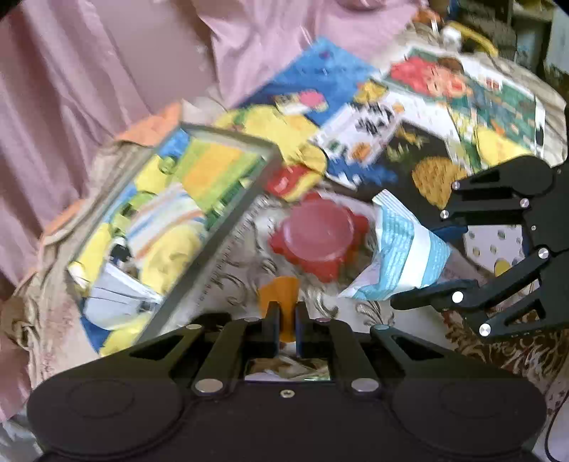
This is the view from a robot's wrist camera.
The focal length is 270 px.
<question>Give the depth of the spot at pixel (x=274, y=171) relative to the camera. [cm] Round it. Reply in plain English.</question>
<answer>From the viewpoint of this photo, the spot at pixel (x=274, y=171) is 35 centimeters away.</answer>
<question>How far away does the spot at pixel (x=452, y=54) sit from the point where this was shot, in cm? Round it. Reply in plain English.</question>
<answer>The estimated depth of the spot at pixel (x=452, y=54) from the camera is 43 centimeters.</answer>
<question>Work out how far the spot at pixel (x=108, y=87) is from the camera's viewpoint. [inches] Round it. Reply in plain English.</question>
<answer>In camera coordinates, the spot at pixel (x=108, y=87) has a depth of 15 inches.</answer>
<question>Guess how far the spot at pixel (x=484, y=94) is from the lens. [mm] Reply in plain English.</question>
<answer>The distance from the camera to the spot at pixel (x=484, y=94) is 373 millimeters.</answer>
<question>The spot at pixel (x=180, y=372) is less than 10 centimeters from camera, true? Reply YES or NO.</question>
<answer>YES</answer>
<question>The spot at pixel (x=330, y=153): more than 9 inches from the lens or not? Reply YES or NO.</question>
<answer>YES</answer>
